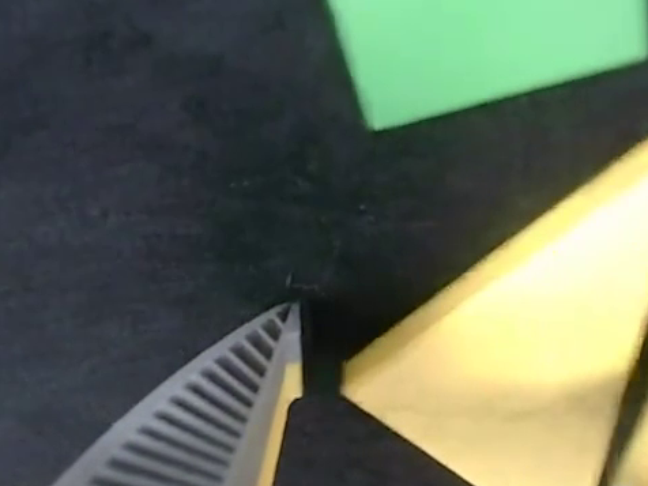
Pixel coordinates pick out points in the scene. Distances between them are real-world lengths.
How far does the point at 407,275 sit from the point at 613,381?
3.8 centimetres

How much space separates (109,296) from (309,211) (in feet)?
0.145

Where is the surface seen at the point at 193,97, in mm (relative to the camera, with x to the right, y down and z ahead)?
(-20, -22, 95)

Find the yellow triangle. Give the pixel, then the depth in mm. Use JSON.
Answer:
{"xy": [534, 326], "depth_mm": 98}

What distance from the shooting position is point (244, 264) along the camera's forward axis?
0.360 feet

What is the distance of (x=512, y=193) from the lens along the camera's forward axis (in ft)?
0.309

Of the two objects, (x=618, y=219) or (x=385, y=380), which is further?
(x=385, y=380)

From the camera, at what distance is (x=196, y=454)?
88mm

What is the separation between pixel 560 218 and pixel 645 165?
0.046 ft

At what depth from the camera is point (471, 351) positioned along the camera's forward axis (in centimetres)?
10.2

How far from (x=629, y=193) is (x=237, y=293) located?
0.067m

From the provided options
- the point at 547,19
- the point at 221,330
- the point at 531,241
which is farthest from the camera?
the point at 221,330

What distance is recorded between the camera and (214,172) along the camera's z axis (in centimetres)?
10.1

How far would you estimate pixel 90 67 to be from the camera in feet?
0.311

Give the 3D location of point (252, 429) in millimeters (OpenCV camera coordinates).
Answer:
(-11, 28, 94)

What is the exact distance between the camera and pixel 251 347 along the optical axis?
0.106 m

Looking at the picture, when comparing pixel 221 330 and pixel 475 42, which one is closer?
pixel 475 42

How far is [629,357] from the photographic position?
9.8cm
